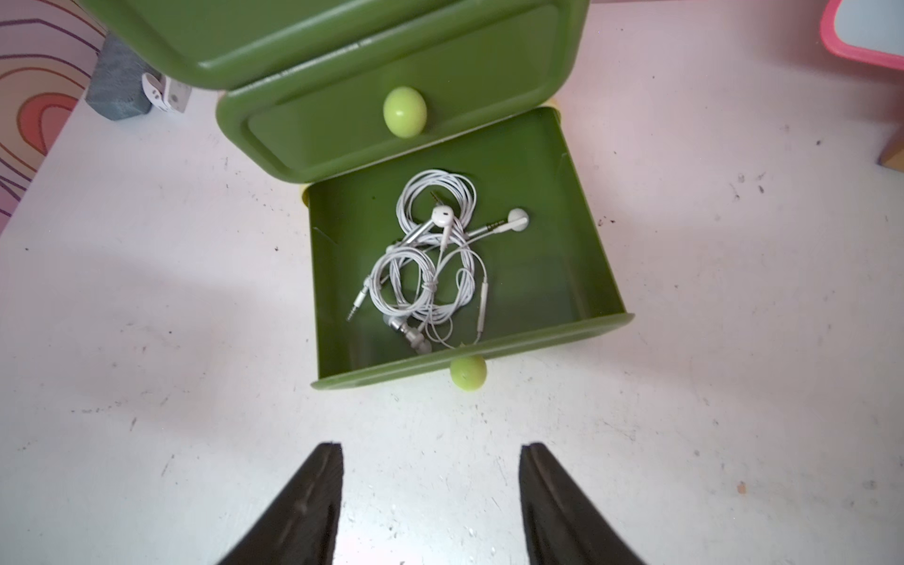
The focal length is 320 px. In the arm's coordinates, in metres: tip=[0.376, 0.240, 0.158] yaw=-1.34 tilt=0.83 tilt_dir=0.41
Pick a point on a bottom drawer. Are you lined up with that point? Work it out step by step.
Bottom drawer: pixel (553, 301)
Spot straight below the gripper: (475, 428)
Error right in the image ≈ 0.062 m
Error up in the image ≈ 0.086 m
Image right, in the arm's axes = (cos(yaw), sin(yaw)) = (cos(-1.34), sin(-1.34)) = (0.229, -0.973)
Image up, in the arm's axes = (-sin(yaw), cos(yaw)) = (0.973, 0.229)
Move = error right × image right + error up × image up = 0.062 × (0.229, -0.973) + 0.086 × (0.973, 0.229) = (0.098, -0.041) m
Target = tip + move = (0.376, 0.240) + (0.098, -0.041) = (0.474, 0.199) m
Distance to move = √(0.098² + (-0.041)²) = 0.106 m
Lined up (within 0.02 m)? 0.106 ≥ 0.02, so no
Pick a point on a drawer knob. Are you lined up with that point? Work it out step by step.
Drawer knob: pixel (403, 104)
Spot straight below the gripper: (475, 428)
Error right in the image ≈ -0.025 m
Error up in the image ≈ 0.157 m
Image right, in the arm's axes = (cos(yaw), sin(yaw)) = (cos(-1.34), sin(-1.34)) = (0.229, -0.973)
Image up, in the arm's axes = (-sin(yaw), cos(yaw)) = (0.973, 0.229)
Move = error right × image right + error up × image up = -0.025 × (0.229, -0.973) + 0.157 × (0.973, 0.229) = (0.147, 0.060) m
Target = tip + move = (0.376, 0.240) + (0.147, 0.060) = (0.523, 0.300) m
Distance to move = √(0.147² + 0.060²) = 0.159 m
Lined up (within 0.02 m)? 0.159 ≥ 0.02, so no
